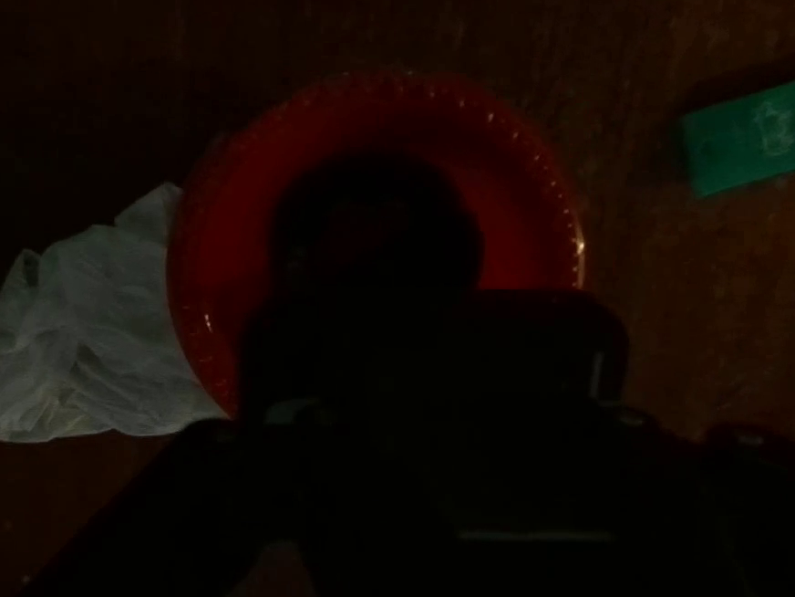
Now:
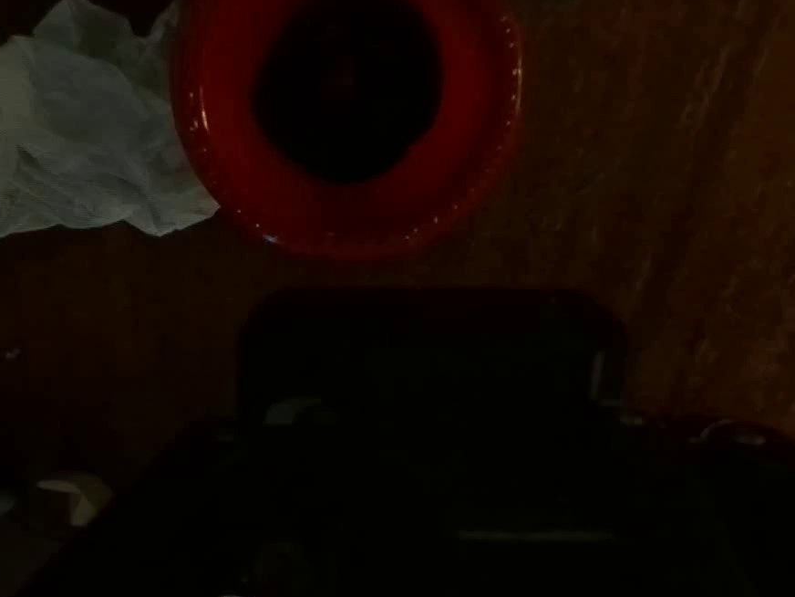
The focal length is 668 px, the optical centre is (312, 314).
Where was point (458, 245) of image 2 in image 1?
hidden
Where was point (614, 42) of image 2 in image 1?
[761, 246]
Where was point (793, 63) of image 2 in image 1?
out of view
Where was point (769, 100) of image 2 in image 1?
out of view
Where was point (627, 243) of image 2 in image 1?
hidden
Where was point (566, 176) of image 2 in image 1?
[705, 388]
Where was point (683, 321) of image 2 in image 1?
out of view
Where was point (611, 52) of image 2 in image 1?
[758, 257]
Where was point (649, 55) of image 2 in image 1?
out of view
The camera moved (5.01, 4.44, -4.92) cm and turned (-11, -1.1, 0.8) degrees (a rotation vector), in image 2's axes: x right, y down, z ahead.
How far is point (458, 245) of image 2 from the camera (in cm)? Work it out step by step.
Match in image 1: hidden, so can't triangulate
Depth by eye ~ 36.4 cm
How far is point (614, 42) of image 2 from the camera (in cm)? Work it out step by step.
Match in image 1: (761, 246)
Lens distortion: small
Corrected for the turn = (761, 246) rotated by (11, 1.1, -0.8) degrees = (797, 103)
Shift in x = 797 - 614 = 183 px
Pixels from centre = 797 - 312 = 485 px
Depth = (focal length * move right - pixels from centre * move ahead) / shift = (668 * 5.01 - 485 * (-4.92)) / 183 = (3346.68 - (-2386.2)) / 183 = 5732.88 / 183 = 31.3 cm
